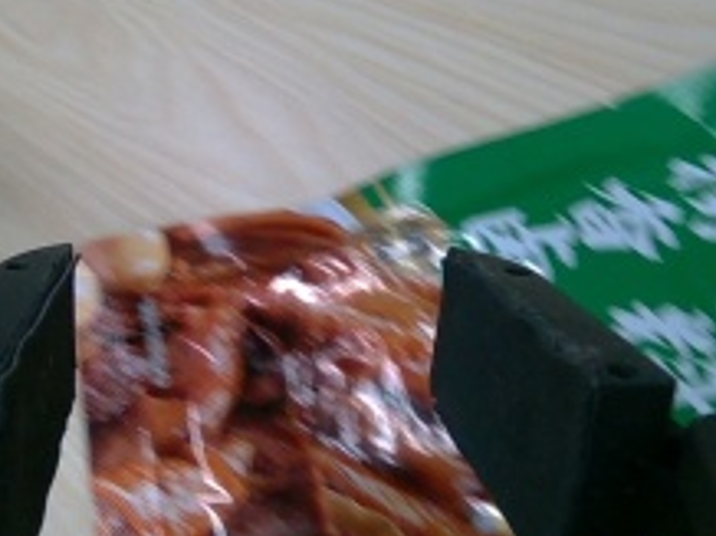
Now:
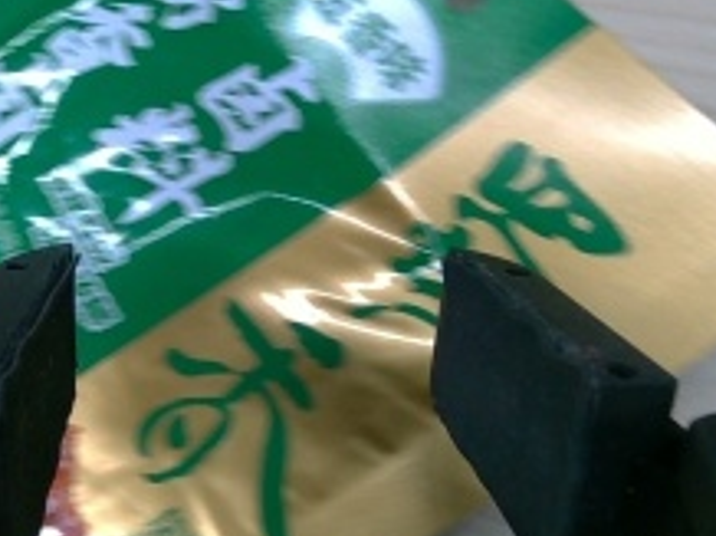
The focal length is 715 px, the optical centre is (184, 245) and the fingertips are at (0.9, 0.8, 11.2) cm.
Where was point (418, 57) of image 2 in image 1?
out of view
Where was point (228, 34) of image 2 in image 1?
out of view
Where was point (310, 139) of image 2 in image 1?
out of view
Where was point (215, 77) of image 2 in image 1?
out of view
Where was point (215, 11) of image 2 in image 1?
out of view
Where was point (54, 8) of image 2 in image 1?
[578, 176]
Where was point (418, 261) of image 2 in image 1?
out of view
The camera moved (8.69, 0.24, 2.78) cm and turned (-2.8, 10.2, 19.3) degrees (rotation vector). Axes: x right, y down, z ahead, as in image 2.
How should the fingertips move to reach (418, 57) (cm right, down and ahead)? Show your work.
Match in image 1: out of view, so can't triangulate
Depth by eye ~ 14.7 cm
Right of the camera = (x - centre x) * depth / focal length = (418 - 184) * 14.7 / 715 = 4.8 cm
Down from the camera = (y - centre y) * depth / focal length = (57 - 245) * 14.7 / 715 = -3.9 cm
Offset = (right, down, depth) - fingertips = (4.8, -3.9, 14.7) - (0.9, 0.8, 11.2) = (3.9, -4.7, 3.5) cm
Between the fingers? no
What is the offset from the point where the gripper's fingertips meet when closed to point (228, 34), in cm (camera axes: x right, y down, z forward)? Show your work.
Match in image 1: out of view, so can't triangulate
Depth by eye ~ 15.7 cm
Right of the camera = (x - centre x) * depth / focal length = (228 - 184) * 15.7 / 715 = 1.0 cm
Down from the camera = (y - centre y) * depth / focal length = (34 - 245) * 15.7 / 715 = -4.6 cm
Offset = (right, down, depth) - fingertips = (1.0, -4.6, 15.7) - (0.9, 0.8, 11.2) = (0.1, -5.4, 4.5) cm
Between the fingers? no
